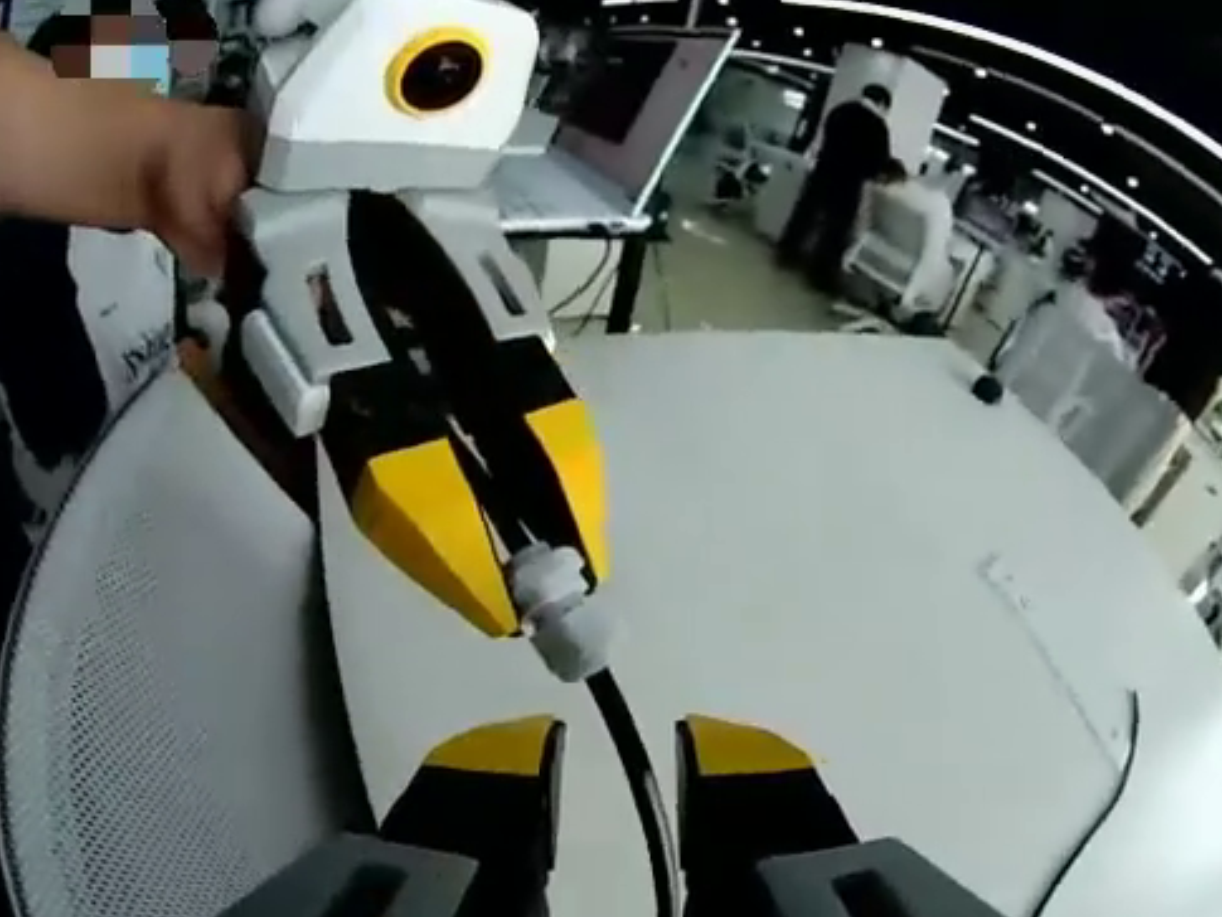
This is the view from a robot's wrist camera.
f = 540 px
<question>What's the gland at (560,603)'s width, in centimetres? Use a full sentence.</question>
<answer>The physical width of the gland at (560,603) comes out to 1.8 cm.</answer>
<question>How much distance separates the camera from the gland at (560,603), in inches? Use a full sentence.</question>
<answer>The gland at (560,603) is at a depth of 4.6 in.</answer>
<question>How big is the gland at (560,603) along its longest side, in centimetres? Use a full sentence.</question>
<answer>Measured end to end, the gland at (560,603) is approximately 3.3 cm.</answer>
